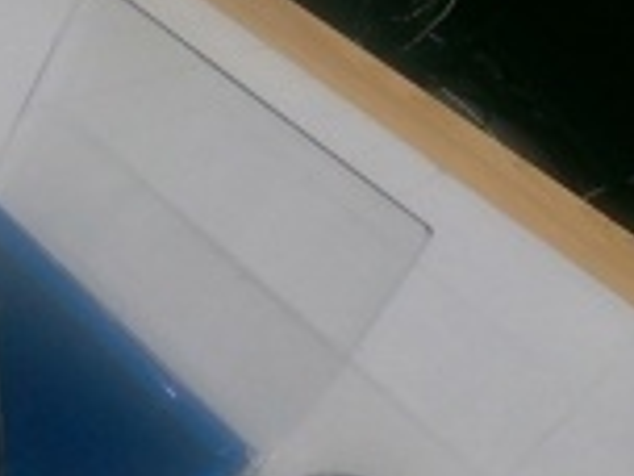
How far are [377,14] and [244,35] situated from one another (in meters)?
1.489

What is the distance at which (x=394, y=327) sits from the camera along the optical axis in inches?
13.75

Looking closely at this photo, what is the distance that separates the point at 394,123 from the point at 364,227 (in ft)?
0.894

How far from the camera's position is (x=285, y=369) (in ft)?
0.853

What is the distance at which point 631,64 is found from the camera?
1802 millimetres

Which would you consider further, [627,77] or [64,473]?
[627,77]

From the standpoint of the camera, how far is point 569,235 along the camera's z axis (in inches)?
19.07

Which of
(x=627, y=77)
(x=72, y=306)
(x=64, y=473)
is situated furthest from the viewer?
(x=627, y=77)

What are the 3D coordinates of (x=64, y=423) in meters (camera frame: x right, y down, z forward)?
(-0.070, 0.052, 0.245)

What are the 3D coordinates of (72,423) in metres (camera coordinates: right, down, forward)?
(-0.068, 0.052, 0.245)

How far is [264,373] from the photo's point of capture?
26.2cm

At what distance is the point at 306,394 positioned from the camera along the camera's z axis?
0.842 feet

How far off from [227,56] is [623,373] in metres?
0.246

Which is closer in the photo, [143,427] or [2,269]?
[143,427]

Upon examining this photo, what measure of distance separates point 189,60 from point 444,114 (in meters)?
0.298

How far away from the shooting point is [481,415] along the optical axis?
1.074 feet

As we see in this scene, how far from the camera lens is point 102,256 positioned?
0.286m

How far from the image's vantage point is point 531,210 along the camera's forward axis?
0.492m

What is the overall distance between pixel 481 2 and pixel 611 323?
1.764 metres

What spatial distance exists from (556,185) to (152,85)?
309 millimetres

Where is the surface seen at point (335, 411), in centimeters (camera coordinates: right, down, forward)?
(0.6, 5.9, 30.5)

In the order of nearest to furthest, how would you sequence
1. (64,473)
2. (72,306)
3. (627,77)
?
(64,473), (72,306), (627,77)
